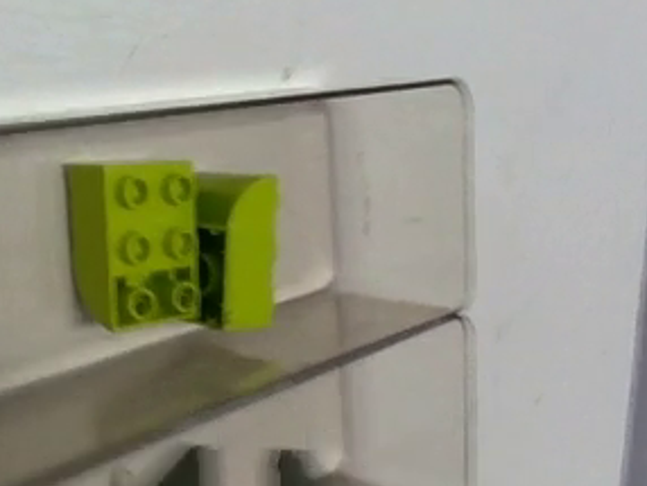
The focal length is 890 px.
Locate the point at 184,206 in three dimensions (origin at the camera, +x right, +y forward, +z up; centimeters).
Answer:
(-4.1, 26.4, 1.0)

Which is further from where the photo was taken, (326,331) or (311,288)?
(311,288)

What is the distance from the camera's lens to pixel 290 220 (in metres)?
0.330

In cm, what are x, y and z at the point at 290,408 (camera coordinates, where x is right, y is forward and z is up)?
(-1.3, 33.8, -6.4)

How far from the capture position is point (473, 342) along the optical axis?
431 millimetres

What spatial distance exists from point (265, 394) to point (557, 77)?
10.94 inches

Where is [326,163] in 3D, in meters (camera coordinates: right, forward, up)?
(0.001, 0.342, 0.029)

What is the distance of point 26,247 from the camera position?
25.1 centimetres

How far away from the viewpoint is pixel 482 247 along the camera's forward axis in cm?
42.7

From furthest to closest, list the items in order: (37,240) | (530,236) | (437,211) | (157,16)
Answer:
1. (530,236)
2. (437,211)
3. (157,16)
4. (37,240)

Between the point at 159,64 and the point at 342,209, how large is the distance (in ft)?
0.323

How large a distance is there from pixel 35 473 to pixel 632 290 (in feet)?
1.419

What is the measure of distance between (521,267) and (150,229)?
0.250 metres

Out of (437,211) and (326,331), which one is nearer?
(326,331)

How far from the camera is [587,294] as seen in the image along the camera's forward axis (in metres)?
0.511

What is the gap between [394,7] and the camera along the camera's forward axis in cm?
36.3

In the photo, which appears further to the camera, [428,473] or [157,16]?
[428,473]

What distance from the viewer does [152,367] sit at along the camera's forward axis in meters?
0.273

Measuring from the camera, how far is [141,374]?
0.267 metres

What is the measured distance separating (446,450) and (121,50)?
19.7 cm

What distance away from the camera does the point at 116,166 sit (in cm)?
24.6

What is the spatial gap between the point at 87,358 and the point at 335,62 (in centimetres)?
14.7

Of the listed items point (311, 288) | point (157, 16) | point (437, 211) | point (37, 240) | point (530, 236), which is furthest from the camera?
point (530, 236)
